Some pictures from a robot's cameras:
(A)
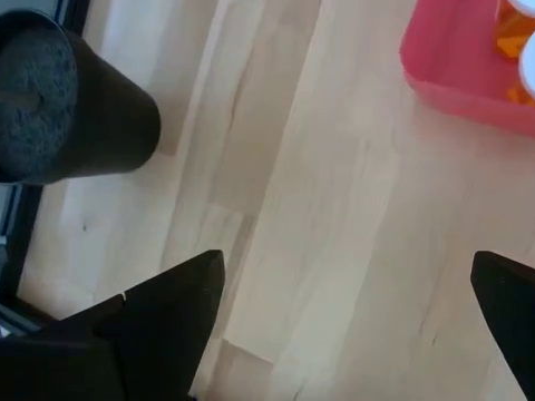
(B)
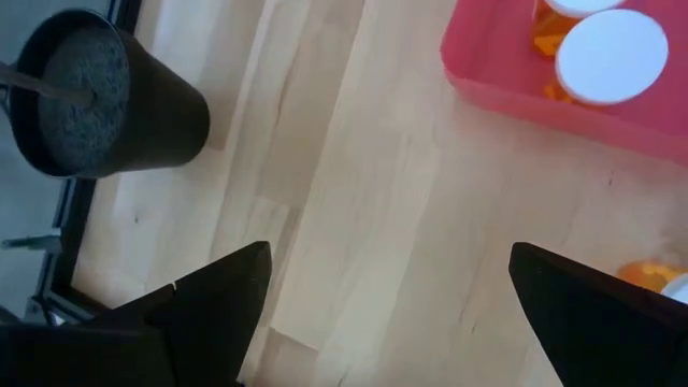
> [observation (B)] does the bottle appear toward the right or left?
Right.
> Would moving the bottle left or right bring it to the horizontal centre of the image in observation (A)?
Left.
